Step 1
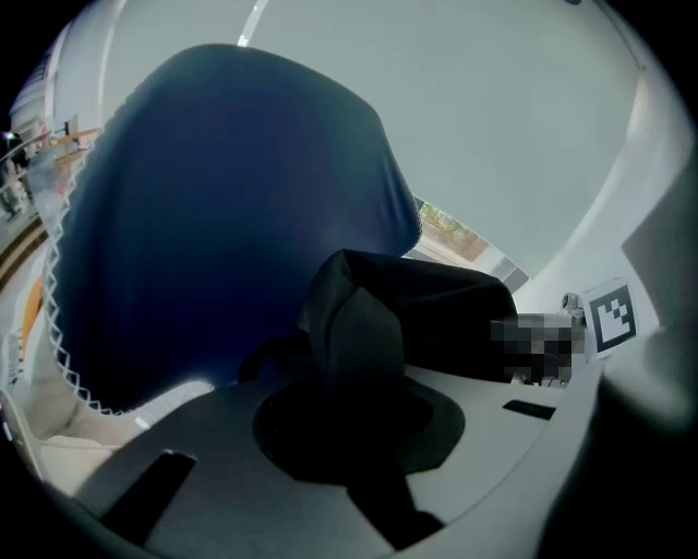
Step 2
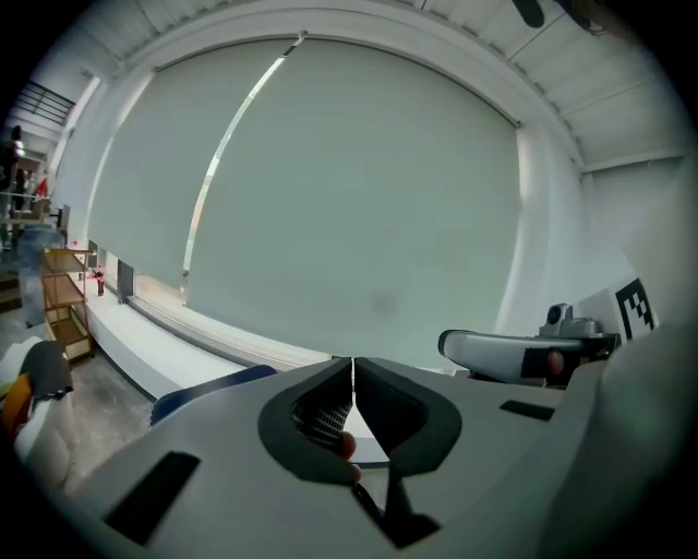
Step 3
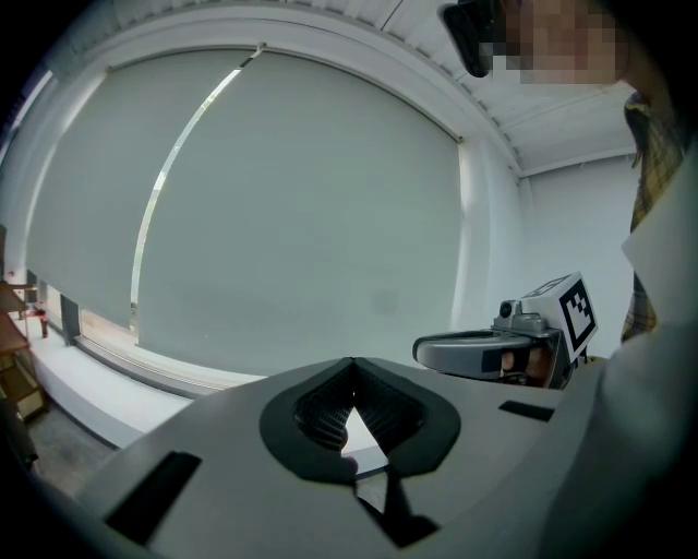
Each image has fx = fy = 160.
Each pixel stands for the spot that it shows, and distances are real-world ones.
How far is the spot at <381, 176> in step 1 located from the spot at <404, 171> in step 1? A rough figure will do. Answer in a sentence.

Measured in 3D, the distance from the spot at <381, 176> in step 1 to the spot at <404, 171> in step 1 is 0.36 m.

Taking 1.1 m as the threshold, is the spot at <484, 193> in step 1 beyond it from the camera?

No

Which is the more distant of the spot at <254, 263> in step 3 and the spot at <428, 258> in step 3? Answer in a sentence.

Seen from the camera, of the spot at <254, 263> in step 3 and the spot at <428, 258> in step 3 the further one is the spot at <428, 258> in step 3.

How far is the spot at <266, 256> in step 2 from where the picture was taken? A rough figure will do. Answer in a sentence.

The depth at the spot at <266, 256> in step 2 is 0.63 m.

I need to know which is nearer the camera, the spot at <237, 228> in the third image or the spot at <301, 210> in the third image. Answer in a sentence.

Of the spot at <237, 228> in the third image and the spot at <301, 210> in the third image, nearest the camera position is the spot at <237, 228> in the third image.

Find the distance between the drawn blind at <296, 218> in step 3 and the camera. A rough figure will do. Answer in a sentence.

The drawn blind at <296, 218> in step 3 appears at a camera distance of 0.63 m.

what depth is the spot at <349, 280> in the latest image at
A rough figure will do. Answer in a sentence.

The spot at <349, 280> in the latest image has a depth from the camera of 0.72 m.

